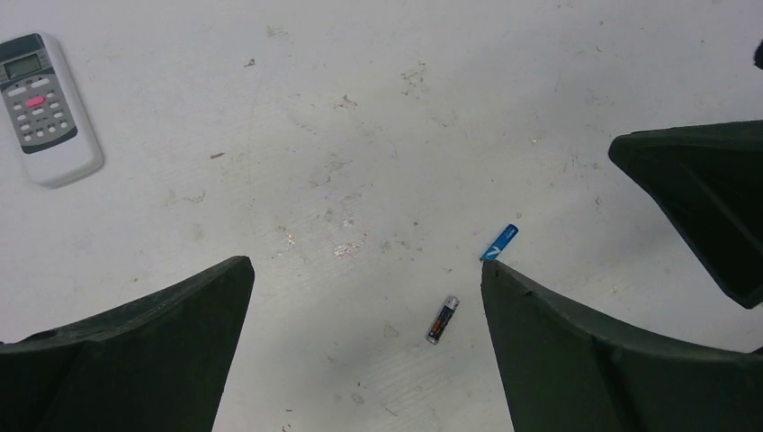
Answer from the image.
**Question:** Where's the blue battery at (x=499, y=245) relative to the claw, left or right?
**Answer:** Right, as far as I can tell.

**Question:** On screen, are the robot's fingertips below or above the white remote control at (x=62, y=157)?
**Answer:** In the camera image, the robot's fingertips are below the white remote control at (x=62, y=157).

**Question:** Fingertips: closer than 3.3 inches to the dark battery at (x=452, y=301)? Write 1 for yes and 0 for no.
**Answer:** 0

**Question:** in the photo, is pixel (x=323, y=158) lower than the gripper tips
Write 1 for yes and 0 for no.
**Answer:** 0.

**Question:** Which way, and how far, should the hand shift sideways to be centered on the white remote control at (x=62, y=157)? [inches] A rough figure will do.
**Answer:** Probably 10 inches to the left.

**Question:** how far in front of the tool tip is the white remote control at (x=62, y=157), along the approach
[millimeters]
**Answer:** Looks like 157 millimeters.

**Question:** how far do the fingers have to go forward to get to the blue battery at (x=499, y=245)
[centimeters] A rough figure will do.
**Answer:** 12 centimeters ahead.

